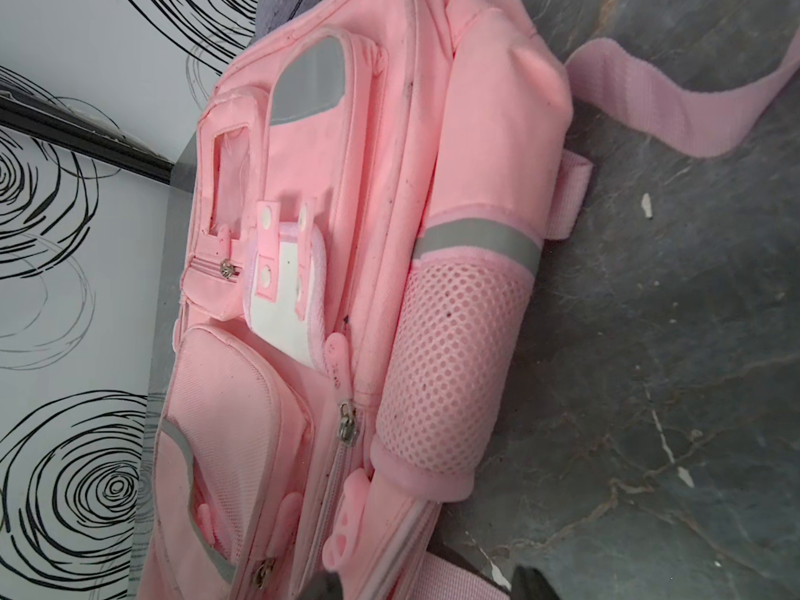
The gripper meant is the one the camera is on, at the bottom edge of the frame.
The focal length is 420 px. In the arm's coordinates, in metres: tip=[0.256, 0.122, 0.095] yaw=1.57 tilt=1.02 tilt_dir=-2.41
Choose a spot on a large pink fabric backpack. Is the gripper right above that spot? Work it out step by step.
Large pink fabric backpack: pixel (389, 180)
Spot straight below the gripper: (591, 535)
Gap right in the image ≈ -0.049 m
Gap up in the image ≈ 0.134 m
Image right, in the arm's axes = (cos(yaw), sin(yaw)) = (cos(1.57), sin(1.57)) = (0.001, 1.000)
Image up, in the arm's axes = (-sin(yaw), cos(yaw)) = (-1.000, 0.001)
Move = gap right × image right + gap up × image up = -0.049 × (0.001, 1.000) + 0.134 × (-1.000, 0.001) = (-0.134, -0.049) m
Target = tip + move = (0.256, 0.122) + (-0.134, -0.049) = (0.122, 0.073) m
Distance to move = √((-0.134)² + (-0.049)²) = 0.143 m
Lined up (within 0.02 m)? 0.143 ≥ 0.02, so no
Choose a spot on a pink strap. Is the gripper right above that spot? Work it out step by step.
Pink strap: pixel (700, 121)
Spot straight below the gripper: (591, 535)
Gap right in the image ≈ 0.053 m
Gap up in the image ≈ 0.125 m
Image right, in the arm's axes = (cos(yaw), sin(yaw)) = (cos(1.57), sin(1.57)) = (0.001, 1.000)
Image up, in the arm's axes = (-sin(yaw), cos(yaw)) = (-1.000, 0.001)
Move = gap right × image right + gap up × image up = 0.053 × (0.001, 1.000) + 0.125 × (-1.000, 0.001) = (-0.125, 0.053) m
Target = tip + move = (0.256, 0.122) + (-0.125, 0.053) = (0.131, 0.175) m
Distance to move = √((-0.125)² + 0.053²) = 0.136 m
Lined up (within 0.02 m)? 0.136 ≥ 0.02, so no
